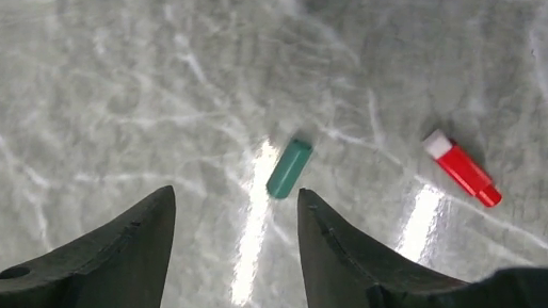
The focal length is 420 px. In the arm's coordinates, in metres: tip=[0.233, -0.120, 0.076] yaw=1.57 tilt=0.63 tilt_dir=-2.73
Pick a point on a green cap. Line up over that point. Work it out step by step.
Green cap: pixel (289, 167)
Where the gripper would land: (279, 144)
Offset right in the image ≈ 0.007 m
Offset up in the image ≈ -0.010 m
Image right, in the arm's axes = (cos(yaw), sin(yaw)) = (cos(1.57), sin(1.57)) = (0.001, 1.000)
Image up, in the arm's axes = (-sin(yaw), cos(yaw)) = (-1.000, 0.001)
Move = offset right · image right + offset up · image up = 0.007 · (0.001, 1.000) + (-0.010) · (-1.000, 0.001) = (0.010, 0.007) m
Goal = tip + move = (0.233, -0.120) + (0.010, 0.007) = (0.243, -0.113) m
Length of the move = √(0.010² + 0.007²) = 0.012 m
Lined up to begin with (within 0.02 m)? 0.012 < 0.02, so yes
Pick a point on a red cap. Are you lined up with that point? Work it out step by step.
Red cap: pixel (462, 167)
Where the gripper would land: (279, 144)
Offset right in the image ≈ 0.085 m
Offset up in the image ≈ -0.001 m
Image right, in the arm's axes = (cos(yaw), sin(yaw)) = (cos(1.57), sin(1.57)) = (0.001, 1.000)
Image up, in the arm's axes = (-sin(yaw), cos(yaw)) = (-1.000, 0.001)
Move = offset right · image right + offset up · image up = 0.085 · (0.001, 1.000) + (-0.001) · (-1.000, 0.001) = (0.001, 0.085) m
Goal = tip + move = (0.233, -0.120) + (0.001, 0.085) = (0.234, -0.035) m
Length of the move = √(0.001² + 0.085²) = 0.085 m
Lined up (within 0.02 m)? 0.085 ≥ 0.02, so no
